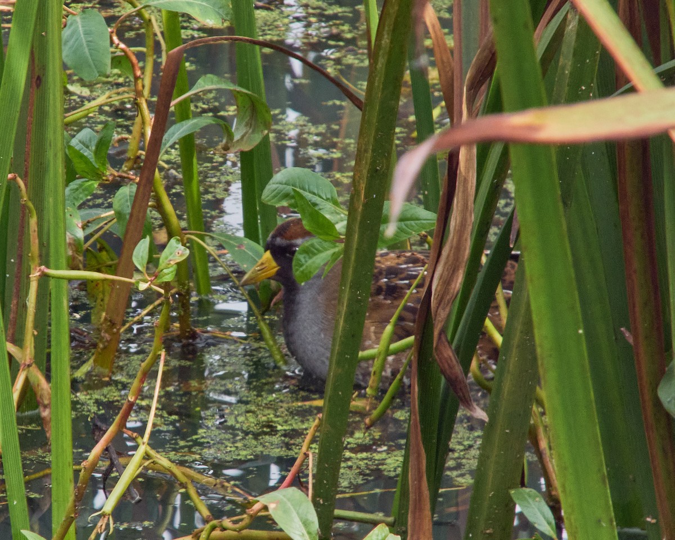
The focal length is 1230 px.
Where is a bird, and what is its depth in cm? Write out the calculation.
Pixel: (324, 301)
Endpoints: (246, 274), (413, 324)
Apparent span = sqrt((413 - 246)**2 + (324 - 274)**2) = 174 px
Physical span ~ 12.9 cm
Depth = focal length * physical span / apparent span = 1230 * 12.9 / 174 = 91.2 cm
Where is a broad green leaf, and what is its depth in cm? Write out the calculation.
Pixel: (246, 111)
Endpoints: (203, 75), (263, 136)
Apparent span = sqrt((263 - 203)**2 + (136 - 75)**2) = 86 px
Physical span ~ 5.3 cm
Depth = focal length * physical span / apparent span = 1230 * 5.3 / 86 = 75.8 cm
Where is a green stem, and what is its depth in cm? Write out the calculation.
Pixel: (188, 155)
Endpoints: (170, 11), (205, 293)
Apparent span = sqrt((205 - 170)**2 + (293 - 11)**2) = 284 px
Physical span ~ 20.4 cm
Depth = focal length * physical span / apparent span = 1230 * 20.4 / 284 = 88.4 cm
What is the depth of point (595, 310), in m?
0.56
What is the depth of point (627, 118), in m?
0.39
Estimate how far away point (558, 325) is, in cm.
43.5
